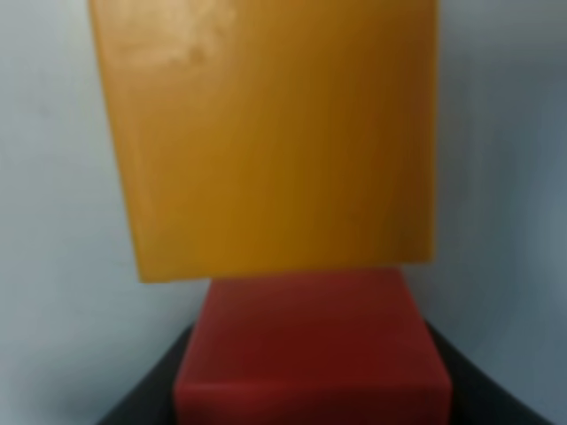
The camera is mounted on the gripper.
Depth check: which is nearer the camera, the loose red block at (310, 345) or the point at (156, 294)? loose red block at (310, 345)
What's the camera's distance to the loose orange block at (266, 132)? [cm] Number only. 6.9
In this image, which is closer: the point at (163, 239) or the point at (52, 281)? point at (163, 239)
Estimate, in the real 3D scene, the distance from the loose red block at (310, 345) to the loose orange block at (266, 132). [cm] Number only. 3.6
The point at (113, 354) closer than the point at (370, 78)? no
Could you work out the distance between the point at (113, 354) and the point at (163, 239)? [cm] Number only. 5.2
